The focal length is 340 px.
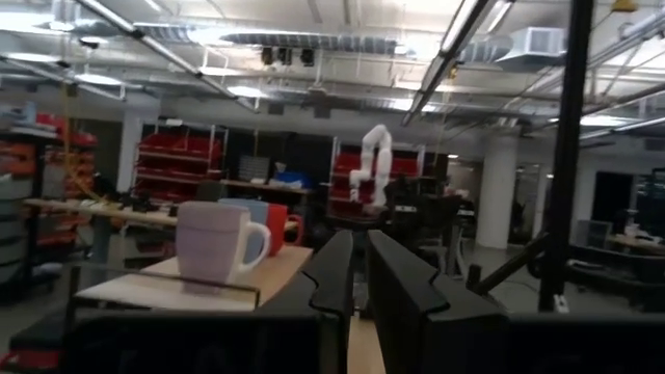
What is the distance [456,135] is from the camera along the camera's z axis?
4762 millimetres

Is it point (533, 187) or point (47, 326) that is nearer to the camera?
point (47, 326)

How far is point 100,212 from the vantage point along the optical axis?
2.267 m

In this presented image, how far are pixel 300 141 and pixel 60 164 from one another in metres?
2.464

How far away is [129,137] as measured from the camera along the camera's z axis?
4645 millimetres

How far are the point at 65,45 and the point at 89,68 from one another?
349 millimetres

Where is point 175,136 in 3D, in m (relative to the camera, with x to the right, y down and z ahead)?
(-2.184, -0.735, 4.577)

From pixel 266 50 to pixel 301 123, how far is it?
106.0 cm

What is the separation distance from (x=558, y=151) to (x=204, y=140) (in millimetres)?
4477

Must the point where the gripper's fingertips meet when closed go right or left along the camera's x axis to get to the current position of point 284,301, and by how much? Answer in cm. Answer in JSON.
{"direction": "left", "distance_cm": 2.0}

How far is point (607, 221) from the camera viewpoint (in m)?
4.220

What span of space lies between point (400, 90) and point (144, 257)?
3.628m

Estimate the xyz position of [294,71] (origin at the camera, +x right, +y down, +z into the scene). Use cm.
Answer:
(-51.2, -151.2, 425.8)

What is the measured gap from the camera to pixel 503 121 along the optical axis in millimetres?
4687

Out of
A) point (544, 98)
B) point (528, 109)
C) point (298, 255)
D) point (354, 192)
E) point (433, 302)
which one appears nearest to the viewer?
point (433, 302)

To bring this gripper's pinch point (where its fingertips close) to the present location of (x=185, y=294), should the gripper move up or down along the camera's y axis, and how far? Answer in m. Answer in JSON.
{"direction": "down", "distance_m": 0.100}

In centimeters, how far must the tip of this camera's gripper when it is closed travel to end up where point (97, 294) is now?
37.2

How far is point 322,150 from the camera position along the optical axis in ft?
14.106

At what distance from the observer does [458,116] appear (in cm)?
477.2

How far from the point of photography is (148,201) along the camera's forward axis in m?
2.594

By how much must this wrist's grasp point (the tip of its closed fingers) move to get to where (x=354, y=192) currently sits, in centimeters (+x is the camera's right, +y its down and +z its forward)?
(14.2, -0.2, 247.4)

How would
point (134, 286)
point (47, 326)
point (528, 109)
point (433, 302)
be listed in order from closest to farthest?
1. point (433, 302)
2. point (134, 286)
3. point (47, 326)
4. point (528, 109)

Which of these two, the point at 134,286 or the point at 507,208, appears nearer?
the point at 134,286

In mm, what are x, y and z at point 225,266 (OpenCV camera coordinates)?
(-127, 89, 393)

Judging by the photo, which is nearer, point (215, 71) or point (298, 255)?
point (298, 255)

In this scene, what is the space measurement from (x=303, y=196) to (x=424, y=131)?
2000 millimetres

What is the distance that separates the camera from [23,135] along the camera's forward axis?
2.574 m
